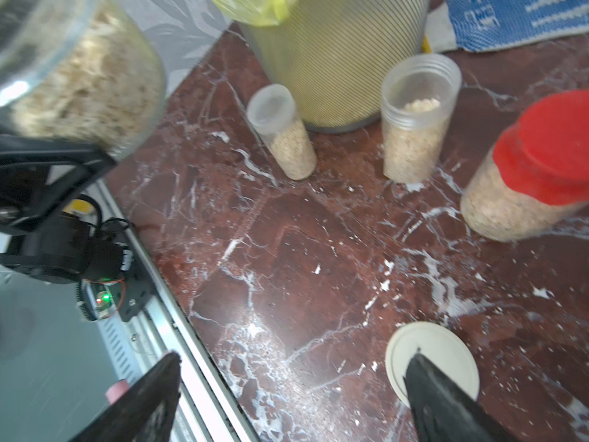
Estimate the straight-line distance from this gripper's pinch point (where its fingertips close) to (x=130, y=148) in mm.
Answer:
129

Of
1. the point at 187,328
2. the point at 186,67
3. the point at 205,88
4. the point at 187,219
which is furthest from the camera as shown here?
the point at 186,67

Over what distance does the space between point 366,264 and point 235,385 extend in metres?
0.220

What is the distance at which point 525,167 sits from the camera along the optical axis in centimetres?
17.4

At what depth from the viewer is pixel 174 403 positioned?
3.46 inches

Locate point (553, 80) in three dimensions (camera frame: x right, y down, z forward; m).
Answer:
(0.311, -0.157, 0.303)

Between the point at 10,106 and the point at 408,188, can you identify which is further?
the point at 408,188

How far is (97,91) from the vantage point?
0.108m

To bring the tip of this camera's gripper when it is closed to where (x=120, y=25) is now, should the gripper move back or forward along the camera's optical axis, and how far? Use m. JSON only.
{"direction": "forward", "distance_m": 0.019}

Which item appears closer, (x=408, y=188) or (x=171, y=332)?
(x=408, y=188)

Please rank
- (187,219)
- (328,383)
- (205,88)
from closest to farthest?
(328,383)
(187,219)
(205,88)

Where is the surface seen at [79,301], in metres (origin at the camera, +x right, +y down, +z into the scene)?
(-0.392, 0.137, 0.447)

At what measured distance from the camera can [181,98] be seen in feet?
1.798

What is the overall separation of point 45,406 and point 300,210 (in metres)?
0.521

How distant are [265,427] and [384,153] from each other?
1.090ft

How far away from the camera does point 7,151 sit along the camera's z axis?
0.345 ft

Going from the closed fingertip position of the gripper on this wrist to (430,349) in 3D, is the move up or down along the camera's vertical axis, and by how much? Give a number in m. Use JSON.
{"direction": "down", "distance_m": 0.068}

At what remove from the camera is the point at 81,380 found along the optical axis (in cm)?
39.6

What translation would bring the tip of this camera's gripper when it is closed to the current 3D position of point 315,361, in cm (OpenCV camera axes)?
(2.5, 10.3, 19.8)

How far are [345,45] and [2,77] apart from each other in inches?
10.63

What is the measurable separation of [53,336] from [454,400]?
63.7cm

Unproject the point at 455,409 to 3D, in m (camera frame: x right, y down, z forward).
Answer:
(0.044, 0.048, 0.068)

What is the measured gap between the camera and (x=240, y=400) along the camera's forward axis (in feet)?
1.009

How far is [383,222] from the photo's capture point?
0.317 metres

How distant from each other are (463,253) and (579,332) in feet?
0.350

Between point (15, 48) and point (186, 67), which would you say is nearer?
point (15, 48)

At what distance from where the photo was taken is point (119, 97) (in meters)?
0.115
